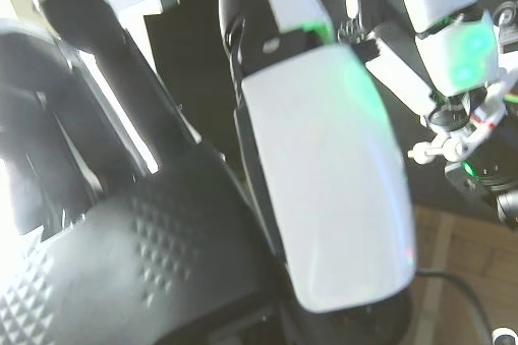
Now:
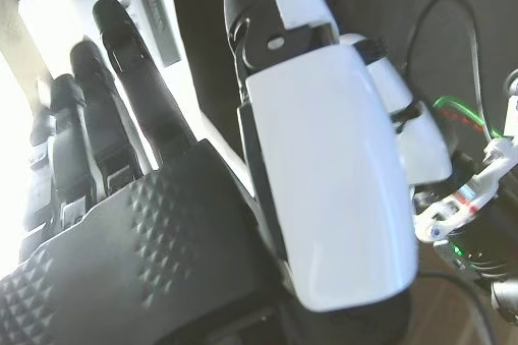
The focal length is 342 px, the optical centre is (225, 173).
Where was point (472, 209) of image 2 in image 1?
[491, 125]
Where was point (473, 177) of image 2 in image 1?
[483, 100]
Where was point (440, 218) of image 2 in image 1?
[461, 138]
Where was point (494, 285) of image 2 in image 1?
[499, 198]
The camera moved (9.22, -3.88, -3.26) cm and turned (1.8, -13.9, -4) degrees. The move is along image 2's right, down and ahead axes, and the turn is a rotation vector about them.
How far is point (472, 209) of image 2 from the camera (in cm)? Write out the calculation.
Same point in image 1: (491, 125)
Lens distortion: too large to triangulate
Estimated depth ≈ 23.9 cm
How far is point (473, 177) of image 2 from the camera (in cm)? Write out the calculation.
Same point in image 1: (483, 100)
Lens distortion: too large to triangulate
Estimated depth ≈ 24.9 cm
